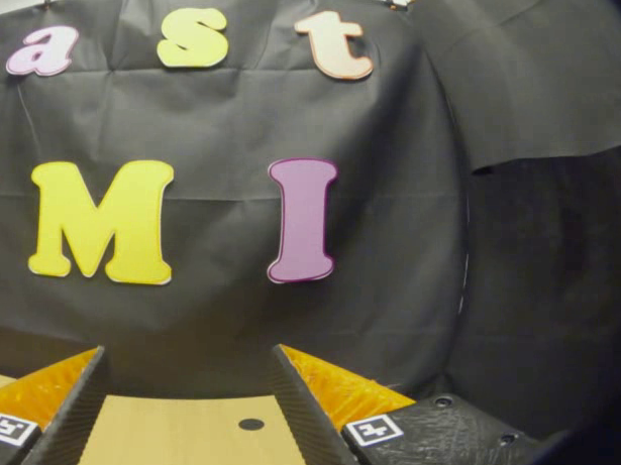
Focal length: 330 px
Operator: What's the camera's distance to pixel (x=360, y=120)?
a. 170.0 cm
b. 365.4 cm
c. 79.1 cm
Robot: c
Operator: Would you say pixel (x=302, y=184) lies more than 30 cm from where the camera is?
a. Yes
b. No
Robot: a
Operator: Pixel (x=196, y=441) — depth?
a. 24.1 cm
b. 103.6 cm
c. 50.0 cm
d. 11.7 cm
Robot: c
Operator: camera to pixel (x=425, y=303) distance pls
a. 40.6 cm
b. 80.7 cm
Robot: b
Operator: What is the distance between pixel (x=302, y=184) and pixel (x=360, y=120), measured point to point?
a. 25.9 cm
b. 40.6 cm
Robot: a
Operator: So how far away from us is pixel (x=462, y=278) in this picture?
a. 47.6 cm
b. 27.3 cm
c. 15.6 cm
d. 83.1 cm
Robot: d
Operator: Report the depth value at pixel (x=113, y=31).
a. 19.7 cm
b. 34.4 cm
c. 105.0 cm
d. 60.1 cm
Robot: d
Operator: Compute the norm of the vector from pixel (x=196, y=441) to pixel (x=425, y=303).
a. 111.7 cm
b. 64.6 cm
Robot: b
